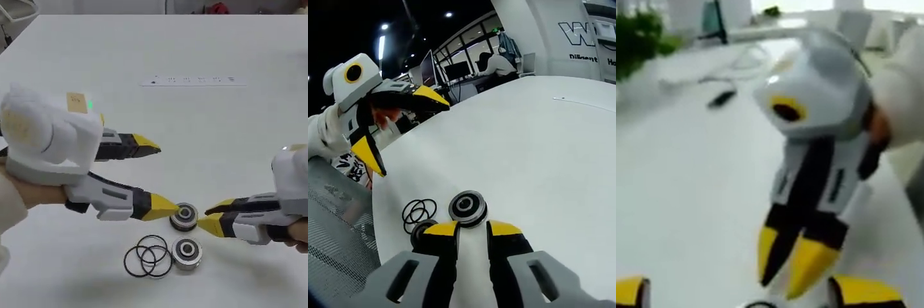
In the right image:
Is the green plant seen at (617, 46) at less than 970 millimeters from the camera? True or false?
True.
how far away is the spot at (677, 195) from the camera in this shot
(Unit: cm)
It's about 34.7 centimeters away.
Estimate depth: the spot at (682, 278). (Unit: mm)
Roughly 231 millimeters from the viewpoint.
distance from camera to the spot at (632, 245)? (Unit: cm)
It's roughly 26.8 centimeters from the lens.
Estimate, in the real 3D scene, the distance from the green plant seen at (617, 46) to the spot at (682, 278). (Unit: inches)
Roughly 25.7 inches.
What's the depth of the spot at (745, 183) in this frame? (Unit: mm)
Close to 358 millimeters.
